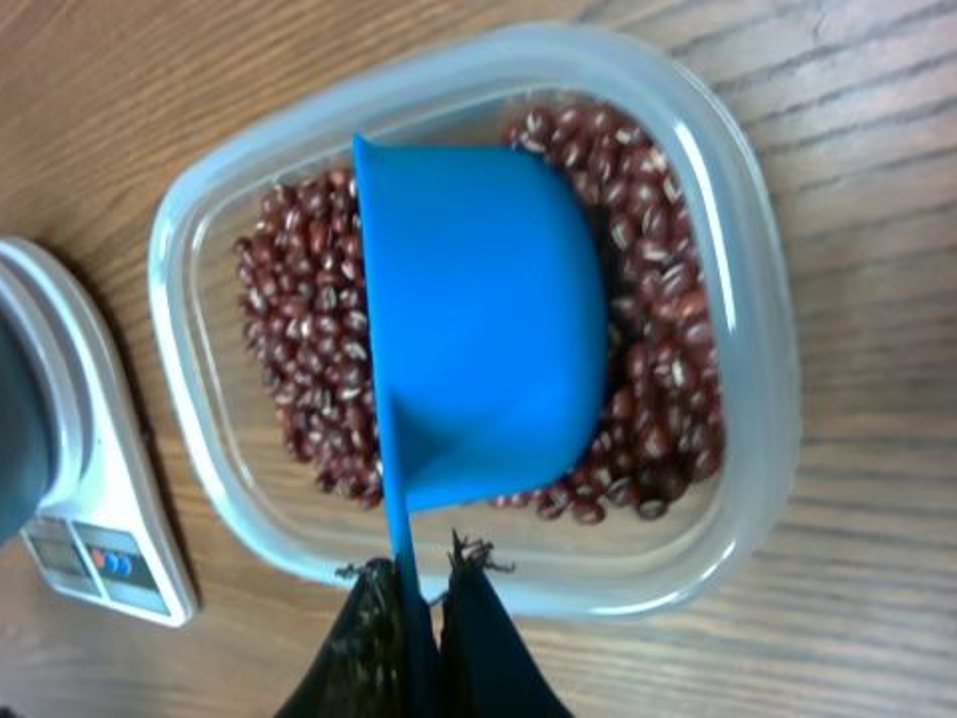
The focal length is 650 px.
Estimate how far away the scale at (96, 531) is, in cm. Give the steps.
Actual size ~ 21.8 cm
Edge pixels: (4, 241), (123, 611)
Size in pixels = sqrt((123 - 4)**2 + (611 - 241)**2) = 389 px
Distance from the camera = focal length * actual size / size in pixels = 650 * 21.8 / 389 = 36.4 cm
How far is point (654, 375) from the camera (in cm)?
13.8
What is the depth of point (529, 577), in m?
0.150
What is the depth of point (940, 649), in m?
0.165
